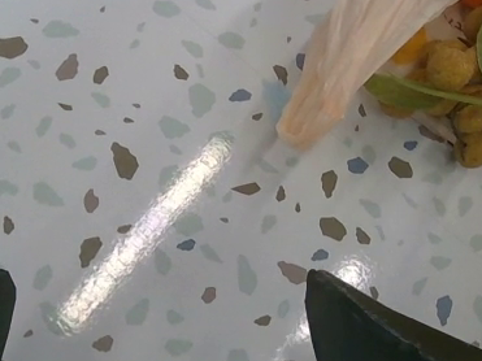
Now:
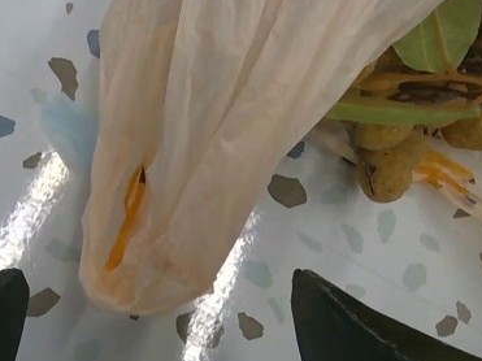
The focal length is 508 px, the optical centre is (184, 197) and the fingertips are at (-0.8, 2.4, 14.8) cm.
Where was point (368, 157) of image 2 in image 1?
[462, 138]
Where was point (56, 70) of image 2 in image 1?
[276, 72]
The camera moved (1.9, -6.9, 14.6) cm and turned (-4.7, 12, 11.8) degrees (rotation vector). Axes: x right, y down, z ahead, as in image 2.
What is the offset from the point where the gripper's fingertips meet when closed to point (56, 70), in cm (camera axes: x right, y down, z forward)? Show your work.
In image 1: (276, 72)
Lens distortion: small
With the camera's turn undone = (276, 72) rotated by (4.7, -12, -11.8) degrees = (138, 23)
Disparity in x = 138 - 56 = 82 px
Pixels from centre = 138 - 184 = -46 px
Depth = (focal length * move right - pixels from centre * move ahead) / disparity = (508 * 1.9 - (-46) * 14.6) / 82 = (965.2 - (-671.6)) / 82 = 1636.8 / 82 = 20.0 cm
Right of the camera = (x - centre x) * depth / focal length = (56 - 184) * 20.0 / 508 = -5.0 cm
Down from the camera = (y - centre y) * depth / focal length = (70 - 197) * 20.0 / 508 = -5.0 cm
Offset = (right, down, depth) - fingertips = (-5.0, -5.0, 20.0) - (-0.8, 2.4, 14.8) = (-4.2, -7.4, 5.2) cm
Between the fingers? no
